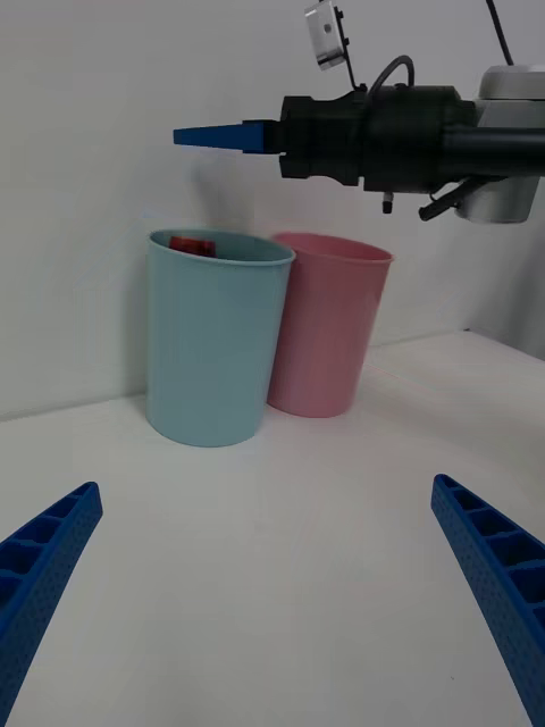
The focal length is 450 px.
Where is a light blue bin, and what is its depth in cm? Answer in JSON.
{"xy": [210, 342], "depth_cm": 43.5}
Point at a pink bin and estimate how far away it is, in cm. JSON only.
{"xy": [332, 303], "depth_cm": 50.2}
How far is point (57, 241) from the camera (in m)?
0.462
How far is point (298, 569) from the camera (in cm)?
35.2
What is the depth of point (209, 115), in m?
0.509
